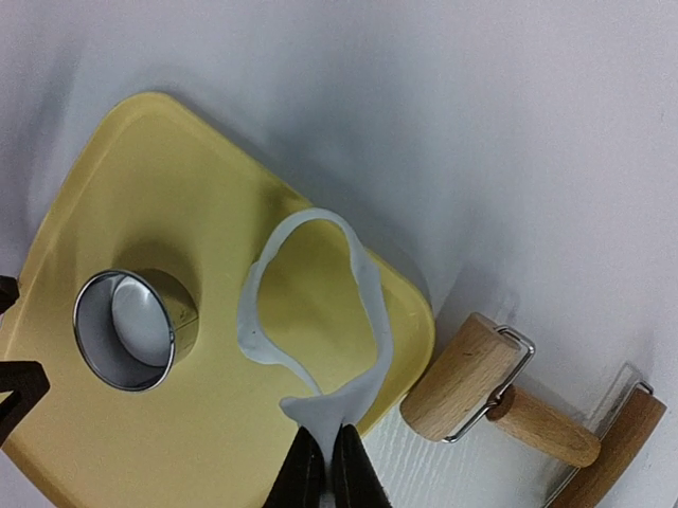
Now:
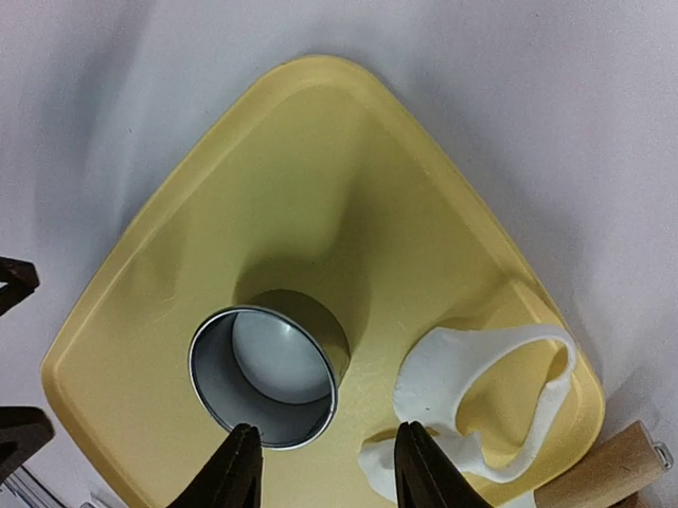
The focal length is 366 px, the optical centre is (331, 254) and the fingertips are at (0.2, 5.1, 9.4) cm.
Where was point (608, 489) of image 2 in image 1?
[459, 378]
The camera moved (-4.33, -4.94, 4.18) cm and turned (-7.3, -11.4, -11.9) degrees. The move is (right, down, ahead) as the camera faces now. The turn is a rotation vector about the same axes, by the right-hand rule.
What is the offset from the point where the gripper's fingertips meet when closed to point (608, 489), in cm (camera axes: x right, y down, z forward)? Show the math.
In image 1: (459, 378)
Lens distortion: too large to triangulate
Depth by eye: about 10.3 cm
Right of the camera: about 12.0 cm
Down from the camera: about 10.2 cm
From the fingertips = (right, down, depth) - fingertips = (12.0, 10.2, 10.3) - (0.2, 5.1, 9.4) = (11.8, 5.1, 0.9) cm
If I closed now, would that point be between the fingertips? no
